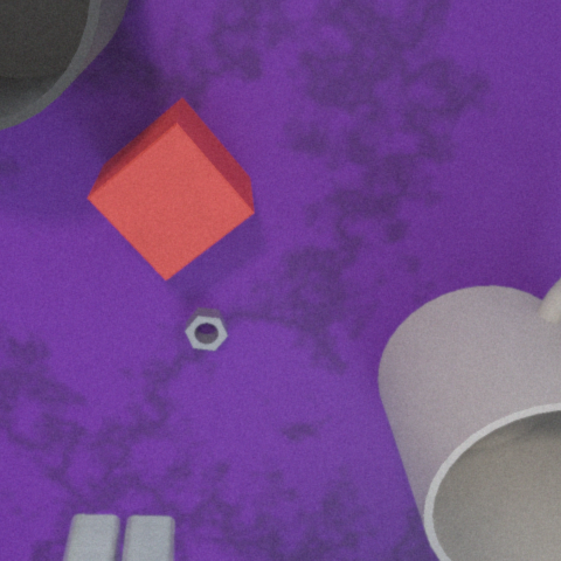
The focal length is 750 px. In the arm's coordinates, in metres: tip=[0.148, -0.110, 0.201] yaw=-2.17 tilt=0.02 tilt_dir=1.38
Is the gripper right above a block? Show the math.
Block: pixel (173, 191)
Spot straight below the gripper: (178, 206)
Offset right in the image ≈ -0.003 m
Offset up in the image ≈ 0.006 m
Image right, in the arm's axes = (cos(yaw), sin(yaw)) = (cos(-2.17), sin(-2.17)) = (-0.564, -0.826)
Image up, in the arm's axes = (-sin(yaw), cos(yaw)) = (0.826, -0.564)
Move = offset right × image right + offset up × image up = -0.003 × (-0.564, -0.826) + 0.006 × (0.826, -0.564) = (0.007, -0.001) m
Target = tip + move = (0.148, -0.110) + (0.007, -0.001) = (0.155, -0.111) m
Length of the move = √(0.007² + (-0.001)²) = 0.007 m
Lined up (within 0.02 m)? 0.007 < 0.02, so yes
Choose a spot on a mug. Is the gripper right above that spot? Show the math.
Mug: pixel (538, 459)
Spot straight below the gripper: (178, 206)
Offset right in the image ≈ 0.160 m
Offset up in the image ≈ -0.119 m
Image right, in the arm's axes = (cos(yaw), sin(yaw)) = (cos(-2.17), sin(-2.17)) = (-0.564, -0.826)
Image up, in the arm's axes = (-sin(yaw), cos(yaw)) = (0.826, -0.564)
Move = offset right × image right + offset up × image up = 0.160 × (-0.564, -0.826) + (-0.119) × (0.826, -0.564) = (-0.189, -0.065) m
Target = tip + move = (0.148, -0.110) + (-0.189, -0.065) = (-0.041, -0.175) m
Length of the move = √((-0.189)² + (-0.065)²) = 0.200 m
Lined up (within 0.02 m)? 0.200 ≥ 0.02, so no
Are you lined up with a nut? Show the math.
Nut: pixel (206, 339)
Spot straight below the gripper: (178, 206)
Offset right in the image ≈ 0.011 m
Offset up in the image ≈ -0.075 m
Image right, in the arm's axes = (cos(yaw), sin(yaw)) = (cos(-2.17), sin(-2.17)) = (-0.564, -0.826)
Image up, in the arm's axes = (-sin(yaw), cos(yaw)) = (0.826, -0.564)
Move = offset right × image right + offset up × image up = 0.011 × (-0.564, -0.826) + (-0.075) × (0.826, -0.564) = (-0.068, 0.033) m
Target = tip + move = (0.148, -0.110) + (-0.068, 0.033) = (0.080, -0.077) m
Length of the move = √((-0.068)² + 0.033²) = 0.076 m
Lined up (within 0.02 m)? 0.076 ≥ 0.02, so no
